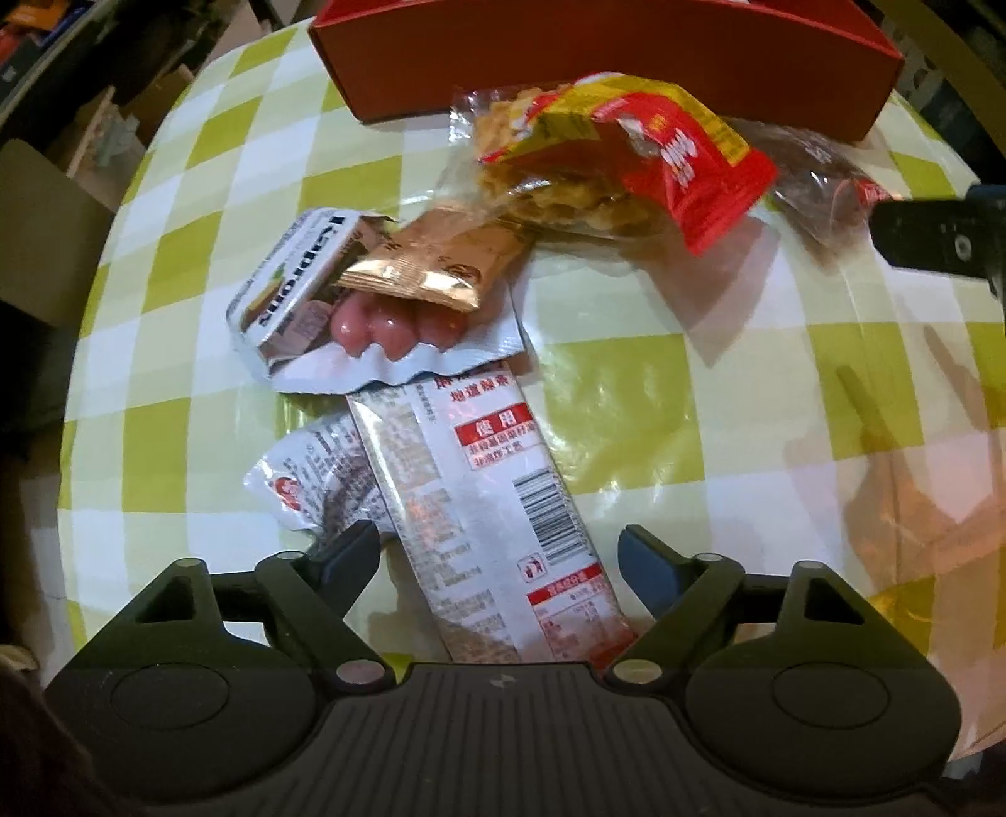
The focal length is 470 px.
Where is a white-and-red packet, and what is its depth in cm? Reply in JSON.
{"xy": [515, 586], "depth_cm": 14.6}
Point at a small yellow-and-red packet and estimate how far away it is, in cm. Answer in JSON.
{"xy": [598, 148], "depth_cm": 12.5}
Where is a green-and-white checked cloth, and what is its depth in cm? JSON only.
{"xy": [770, 404], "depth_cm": 15.4}
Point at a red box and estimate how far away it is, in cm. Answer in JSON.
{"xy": [378, 41], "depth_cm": 15.2}
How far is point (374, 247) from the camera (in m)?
0.160
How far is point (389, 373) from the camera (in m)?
0.158
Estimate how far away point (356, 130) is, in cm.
20.7
